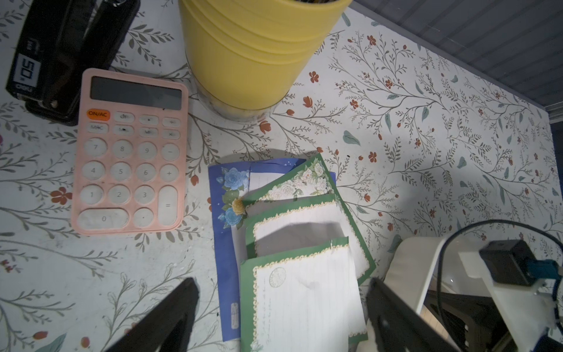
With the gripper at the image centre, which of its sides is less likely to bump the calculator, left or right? right
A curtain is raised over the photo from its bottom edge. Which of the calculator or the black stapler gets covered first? the calculator
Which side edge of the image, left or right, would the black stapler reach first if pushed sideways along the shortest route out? left
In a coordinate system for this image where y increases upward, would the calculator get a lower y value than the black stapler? yes
